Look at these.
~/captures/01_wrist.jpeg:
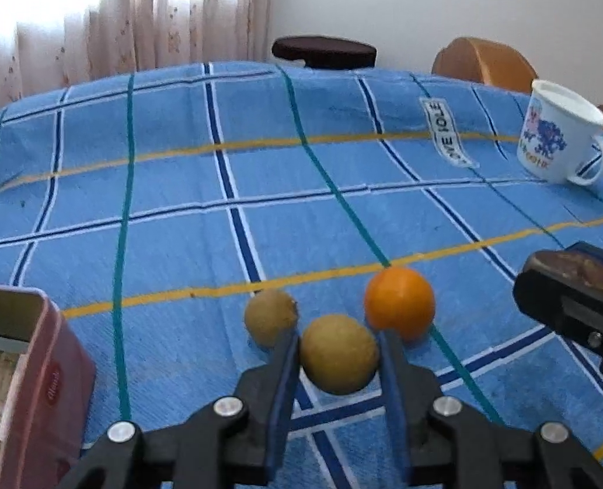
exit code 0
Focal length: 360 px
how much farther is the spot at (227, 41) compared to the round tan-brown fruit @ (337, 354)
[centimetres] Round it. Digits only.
165

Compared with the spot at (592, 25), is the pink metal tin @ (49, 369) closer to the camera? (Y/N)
Y

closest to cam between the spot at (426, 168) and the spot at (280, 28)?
spot at (426, 168)

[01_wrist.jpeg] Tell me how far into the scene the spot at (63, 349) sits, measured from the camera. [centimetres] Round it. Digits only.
12

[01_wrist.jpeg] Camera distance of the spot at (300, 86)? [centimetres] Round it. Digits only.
32

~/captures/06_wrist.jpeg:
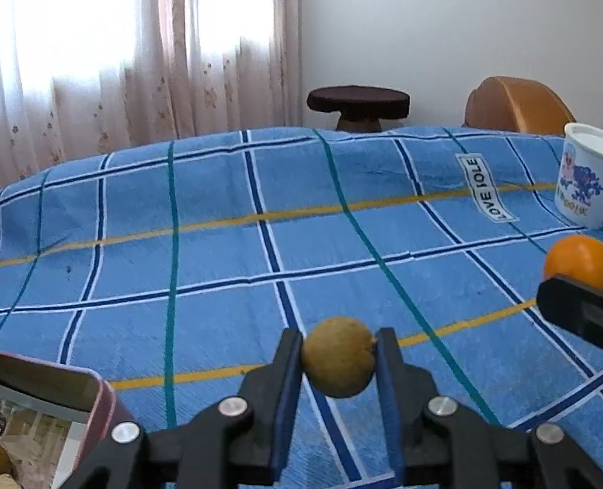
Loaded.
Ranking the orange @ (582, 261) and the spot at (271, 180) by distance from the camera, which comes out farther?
spot at (271, 180)

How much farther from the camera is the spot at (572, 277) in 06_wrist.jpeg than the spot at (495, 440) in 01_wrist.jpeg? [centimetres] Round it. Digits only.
4

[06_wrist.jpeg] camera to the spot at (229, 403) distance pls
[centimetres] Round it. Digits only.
8

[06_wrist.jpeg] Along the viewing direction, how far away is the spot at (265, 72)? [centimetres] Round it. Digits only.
189

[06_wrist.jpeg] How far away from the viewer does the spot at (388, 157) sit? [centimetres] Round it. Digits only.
34

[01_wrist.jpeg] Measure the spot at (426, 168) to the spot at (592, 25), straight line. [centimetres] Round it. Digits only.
262

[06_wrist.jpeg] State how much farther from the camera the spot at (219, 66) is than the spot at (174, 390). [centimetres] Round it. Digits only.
137

